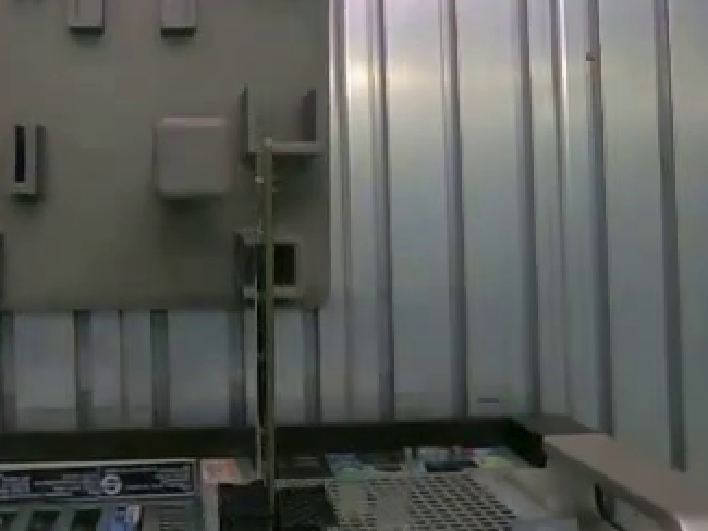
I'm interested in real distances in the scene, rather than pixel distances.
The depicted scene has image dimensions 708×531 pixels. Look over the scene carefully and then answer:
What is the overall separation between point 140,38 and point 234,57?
0.162 ft

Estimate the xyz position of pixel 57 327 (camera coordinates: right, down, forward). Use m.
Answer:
(-0.153, 0.033, 0.433)

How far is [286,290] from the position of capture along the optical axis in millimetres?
413

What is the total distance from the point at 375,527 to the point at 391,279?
15.4cm

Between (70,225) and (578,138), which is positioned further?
(578,138)

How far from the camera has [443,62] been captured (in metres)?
0.469

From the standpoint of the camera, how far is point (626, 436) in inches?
19.57

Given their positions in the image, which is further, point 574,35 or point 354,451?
point 574,35

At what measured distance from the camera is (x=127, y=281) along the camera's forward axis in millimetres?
433

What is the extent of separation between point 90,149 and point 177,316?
98mm

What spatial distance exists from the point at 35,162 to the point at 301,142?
0.135 meters

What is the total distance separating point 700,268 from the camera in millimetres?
501

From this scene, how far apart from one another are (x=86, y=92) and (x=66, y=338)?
0.419 ft

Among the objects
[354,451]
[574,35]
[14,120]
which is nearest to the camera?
[14,120]

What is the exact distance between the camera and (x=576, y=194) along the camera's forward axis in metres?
0.486

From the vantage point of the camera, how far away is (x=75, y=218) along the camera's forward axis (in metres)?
0.426

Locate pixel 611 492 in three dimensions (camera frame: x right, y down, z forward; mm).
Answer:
(99, 88, 364)

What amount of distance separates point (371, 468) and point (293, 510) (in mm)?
270

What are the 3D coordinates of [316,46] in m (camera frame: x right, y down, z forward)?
(-0.020, -0.115, 0.446)

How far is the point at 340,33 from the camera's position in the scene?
456mm

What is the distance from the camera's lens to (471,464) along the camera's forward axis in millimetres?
431

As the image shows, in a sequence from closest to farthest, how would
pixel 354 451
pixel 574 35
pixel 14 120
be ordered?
pixel 14 120 < pixel 354 451 < pixel 574 35

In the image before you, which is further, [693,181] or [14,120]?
[693,181]
